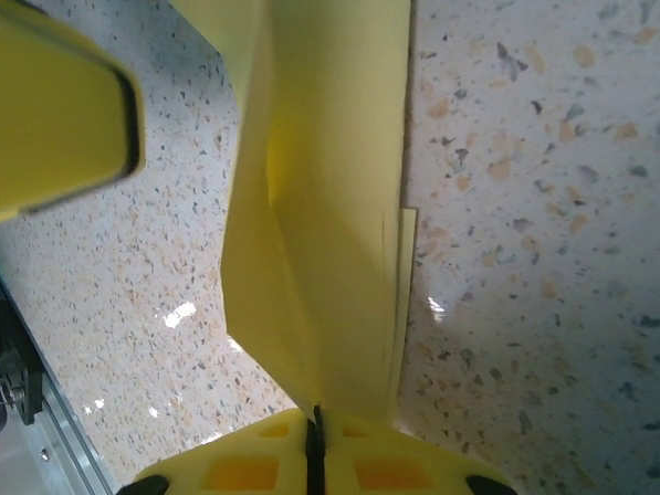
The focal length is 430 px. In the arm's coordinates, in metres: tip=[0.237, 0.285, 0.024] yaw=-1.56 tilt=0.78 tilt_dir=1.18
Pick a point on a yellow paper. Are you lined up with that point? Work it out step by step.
Yellow paper: at (318, 66)
Spot straight below the gripper: (354, 406)
Offset right in the image ≈ -0.009 m
Offset up in the image ≈ 0.078 m
Image right, in the arm's axes = (cos(yaw), sin(yaw)) = (cos(-1.56), sin(-1.56)) = (0.011, -1.000)
Image up, in the arm's axes = (-sin(yaw), cos(yaw)) = (1.000, 0.011)
Move = offset right · image right + offset up · image up = -0.009 · (0.011, -1.000) + 0.078 · (1.000, 0.011) = (0.078, 0.010) m
Target = tip + move = (0.237, 0.285) + (0.078, 0.010) = (0.315, 0.295) m
Length of the move = √(0.078² + 0.010²) = 0.079 m
Lined up (within 0.02 m)? 0.079 ≥ 0.02, so no
